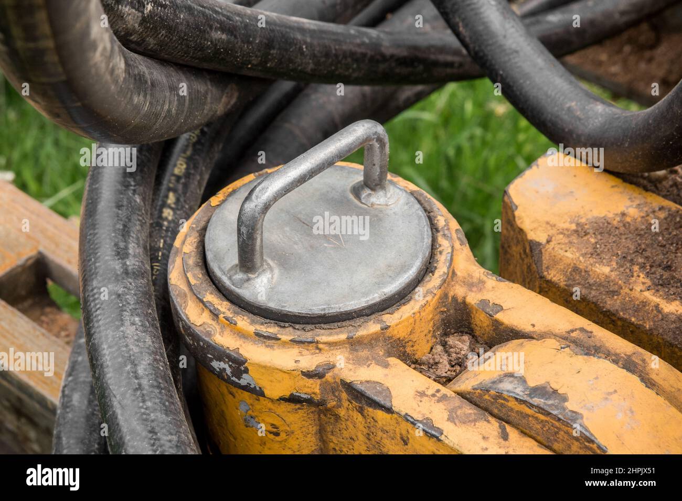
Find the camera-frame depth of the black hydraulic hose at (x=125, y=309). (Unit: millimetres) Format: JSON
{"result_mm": 591}

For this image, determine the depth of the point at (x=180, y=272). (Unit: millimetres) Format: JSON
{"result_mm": 608}

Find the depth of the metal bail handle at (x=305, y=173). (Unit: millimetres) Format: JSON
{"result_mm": 559}

